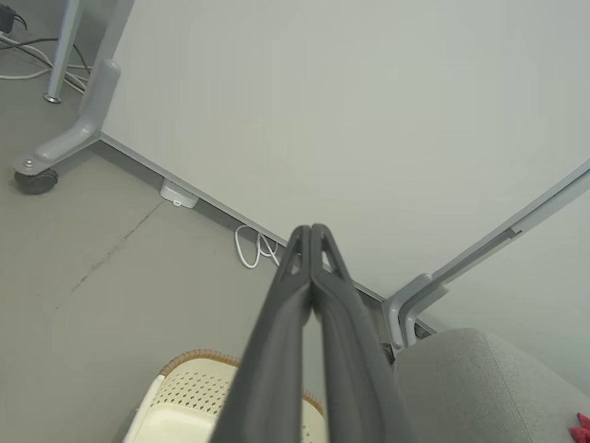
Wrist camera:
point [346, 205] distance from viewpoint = 78 cm.
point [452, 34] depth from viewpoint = 53 cm.
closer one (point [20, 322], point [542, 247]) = Point [20, 322].
